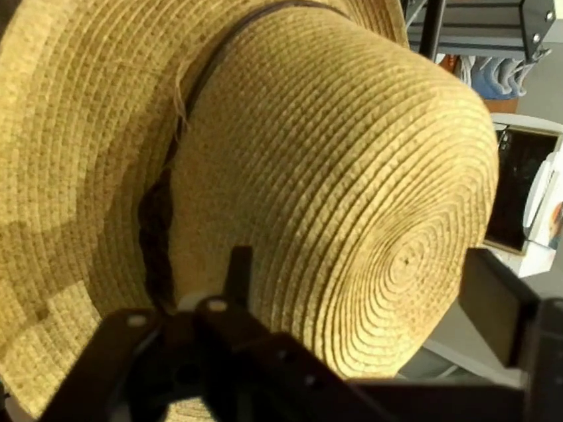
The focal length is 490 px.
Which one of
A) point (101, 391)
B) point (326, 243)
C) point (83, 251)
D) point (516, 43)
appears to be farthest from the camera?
point (516, 43)

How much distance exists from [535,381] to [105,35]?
0.638 feet

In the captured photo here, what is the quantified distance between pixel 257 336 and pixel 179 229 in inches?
5.06

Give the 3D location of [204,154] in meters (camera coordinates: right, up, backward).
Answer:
(-0.033, 0.024, -0.209)

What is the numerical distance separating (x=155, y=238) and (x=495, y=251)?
3.350 ft

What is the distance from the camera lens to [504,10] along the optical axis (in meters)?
0.643

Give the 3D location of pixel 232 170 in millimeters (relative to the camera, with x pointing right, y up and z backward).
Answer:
(-20, 17, -199)

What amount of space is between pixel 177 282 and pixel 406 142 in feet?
0.408

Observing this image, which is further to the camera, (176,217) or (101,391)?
(176,217)

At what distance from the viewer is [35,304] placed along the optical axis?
20.0cm

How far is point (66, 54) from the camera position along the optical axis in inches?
7.68

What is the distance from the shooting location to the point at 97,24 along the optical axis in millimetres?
199

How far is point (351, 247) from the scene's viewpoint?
0.613 feet

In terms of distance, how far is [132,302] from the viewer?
246 mm

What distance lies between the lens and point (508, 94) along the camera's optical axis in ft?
3.352

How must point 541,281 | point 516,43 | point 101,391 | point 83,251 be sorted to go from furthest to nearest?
point 541,281
point 516,43
point 83,251
point 101,391

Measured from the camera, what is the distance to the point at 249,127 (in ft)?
0.648

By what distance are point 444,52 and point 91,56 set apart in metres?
0.674

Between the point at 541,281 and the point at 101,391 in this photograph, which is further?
the point at 541,281

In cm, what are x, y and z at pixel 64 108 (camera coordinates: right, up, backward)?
(-8.9, 4.2, -19.8)

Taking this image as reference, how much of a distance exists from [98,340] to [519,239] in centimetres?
110.5

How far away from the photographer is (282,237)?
0.185 metres

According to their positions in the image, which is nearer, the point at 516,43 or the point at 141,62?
the point at 141,62
